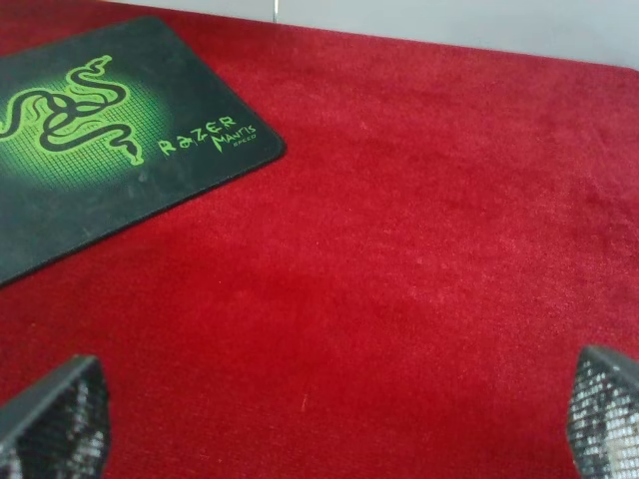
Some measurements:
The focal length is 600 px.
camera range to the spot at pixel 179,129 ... 51.8 centimetres
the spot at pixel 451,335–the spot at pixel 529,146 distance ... 22.7 centimetres
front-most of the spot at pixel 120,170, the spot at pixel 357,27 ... the spot at pixel 120,170
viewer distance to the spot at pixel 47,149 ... 48.8 centimetres
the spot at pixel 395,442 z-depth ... 36.2 centimetres
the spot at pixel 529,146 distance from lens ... 55.0 centimetres
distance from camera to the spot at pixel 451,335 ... 41.3 centimetres
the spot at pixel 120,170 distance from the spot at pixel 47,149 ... 6.3 centimetres
